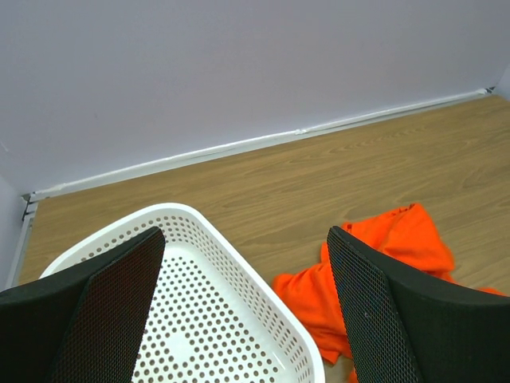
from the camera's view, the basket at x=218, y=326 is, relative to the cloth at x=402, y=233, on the left.
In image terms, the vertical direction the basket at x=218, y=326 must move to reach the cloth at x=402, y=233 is up.
